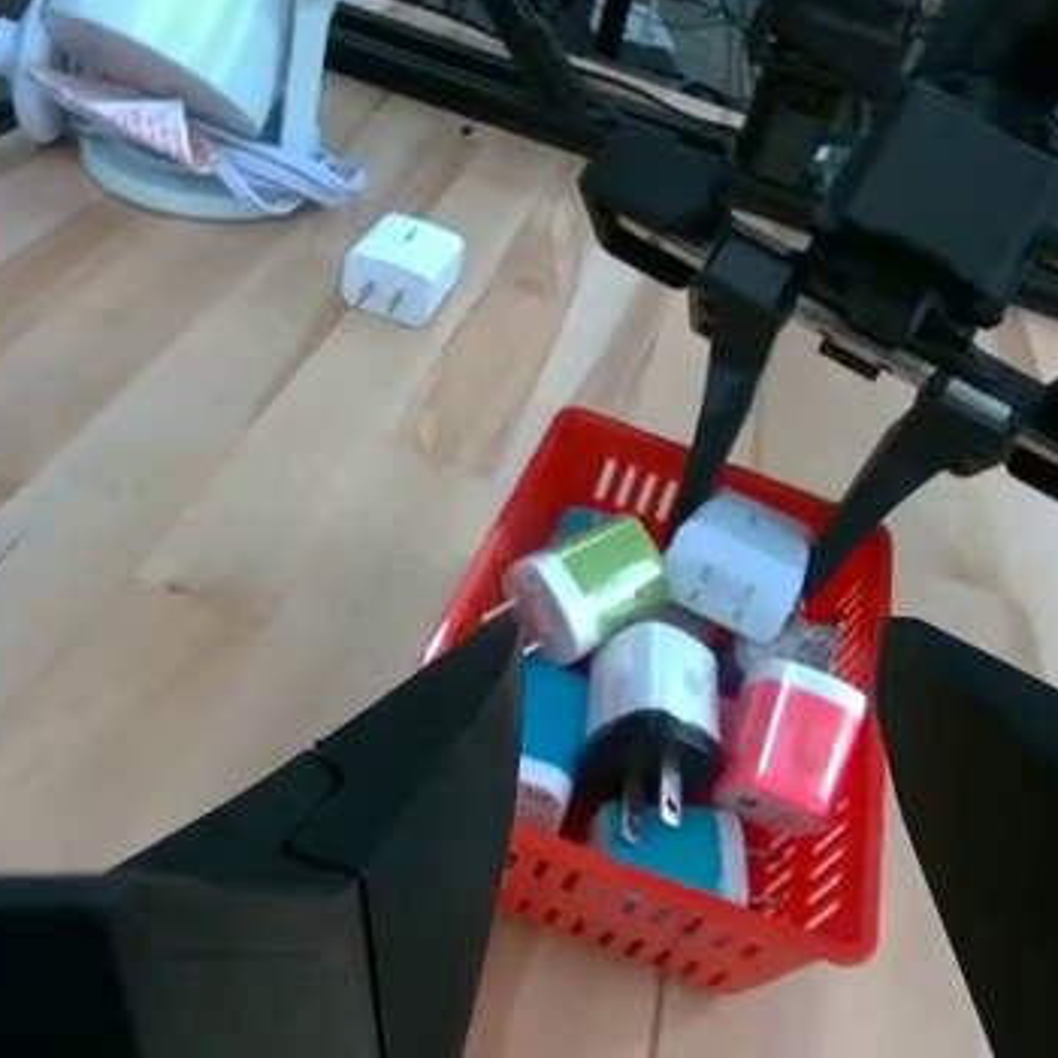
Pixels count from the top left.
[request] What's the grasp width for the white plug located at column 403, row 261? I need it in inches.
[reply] about 1.7 inches
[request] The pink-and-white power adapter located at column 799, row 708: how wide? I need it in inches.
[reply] about 1.1 inches
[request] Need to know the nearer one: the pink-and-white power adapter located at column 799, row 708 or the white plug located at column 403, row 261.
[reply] the pink-and-white power adapter
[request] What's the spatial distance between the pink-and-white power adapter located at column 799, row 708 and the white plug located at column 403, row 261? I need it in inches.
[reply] about 10.7 inches
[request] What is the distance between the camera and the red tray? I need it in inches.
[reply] about 12.2 inches
